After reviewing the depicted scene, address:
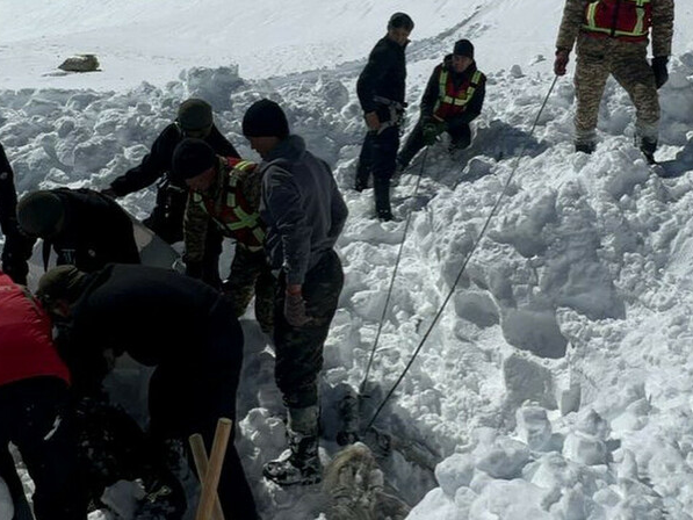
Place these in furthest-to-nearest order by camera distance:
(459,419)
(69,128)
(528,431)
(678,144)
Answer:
(69,128) > (678,144) > (459,419) > (528,431)

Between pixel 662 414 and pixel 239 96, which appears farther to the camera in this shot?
pixel 239 96

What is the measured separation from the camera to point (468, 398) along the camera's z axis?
520cm

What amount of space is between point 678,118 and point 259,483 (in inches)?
200

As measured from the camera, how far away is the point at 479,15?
73.1 feet

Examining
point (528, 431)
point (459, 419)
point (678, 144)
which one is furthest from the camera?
point (678, 144)

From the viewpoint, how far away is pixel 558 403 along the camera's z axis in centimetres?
495

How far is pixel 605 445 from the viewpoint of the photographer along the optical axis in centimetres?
394

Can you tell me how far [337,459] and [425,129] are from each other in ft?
13.5

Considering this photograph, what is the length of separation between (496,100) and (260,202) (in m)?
4.90

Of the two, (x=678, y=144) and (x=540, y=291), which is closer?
(x=540, y=291)

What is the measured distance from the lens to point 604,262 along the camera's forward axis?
557 cm

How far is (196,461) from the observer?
3.78m

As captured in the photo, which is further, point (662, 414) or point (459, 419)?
point (459, 419)

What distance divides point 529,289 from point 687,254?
109cm

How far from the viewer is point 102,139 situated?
8.24 meters

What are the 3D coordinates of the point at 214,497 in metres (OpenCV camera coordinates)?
(-0.57, 1.02, 3.55)

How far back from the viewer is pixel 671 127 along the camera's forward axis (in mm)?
7219

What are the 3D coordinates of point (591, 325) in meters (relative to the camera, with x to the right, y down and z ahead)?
(1.59, 0.43, 5.24)

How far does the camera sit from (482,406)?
511 centimetres

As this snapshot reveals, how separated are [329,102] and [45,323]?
5.88m

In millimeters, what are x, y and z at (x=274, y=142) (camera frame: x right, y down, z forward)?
(-395, -649, 4538)

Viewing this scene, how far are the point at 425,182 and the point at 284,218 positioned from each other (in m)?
3.65
